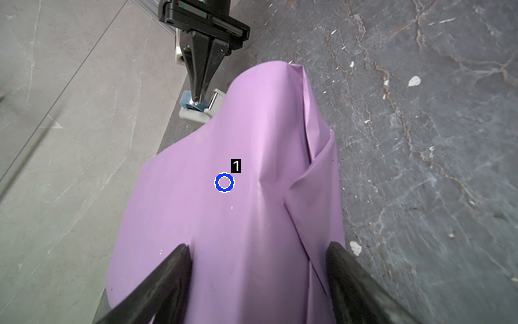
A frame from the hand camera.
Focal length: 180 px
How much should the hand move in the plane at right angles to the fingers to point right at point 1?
1.7 centimeters left, 3.4 centimeters up.
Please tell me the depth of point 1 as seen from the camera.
About 9.2 centimeters.
